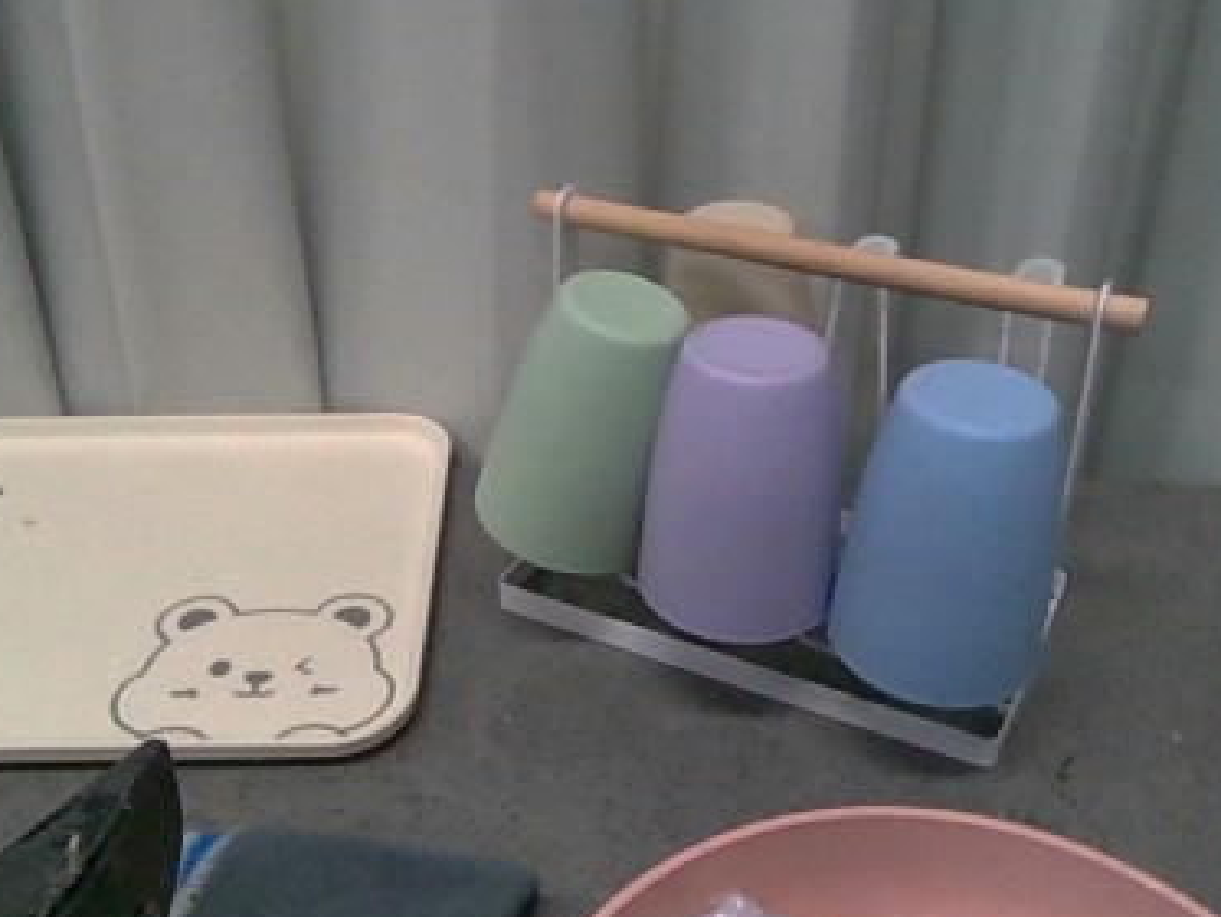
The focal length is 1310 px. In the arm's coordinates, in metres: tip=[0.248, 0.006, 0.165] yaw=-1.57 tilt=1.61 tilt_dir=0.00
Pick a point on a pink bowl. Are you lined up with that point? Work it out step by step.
Pink bowl: at (882, 879)
Going straight down, the gripper lands: below the image
Gap right in the image: about 0.068 m
Gap up in the image: about 0.188 m
Image right, in the arm's axes = (cos(yaw), sin(yaw)) = (cos(-1.57), sin(-1.57)) = (0.001, -1.000)
Image up, in the arm's axes = (-sin(yaw), cos(yaw)) = (1.000, 0.001)
Move = gap right * image right + gap up * image up = 0.068 * (0.001, -1.000) + 0.188 * (1.000, 0.001) = (0.188, -0.068) m
Target = tip + move = (0.248, 0.006) + (0.188, -0.068) = (0.436, -0.062) m
Distance to move = sqrt(0.188^2 + (-0.068)^2) = 0.200 m
Lined up (within 0.02 m)? 0.200 >= 0.02, so no
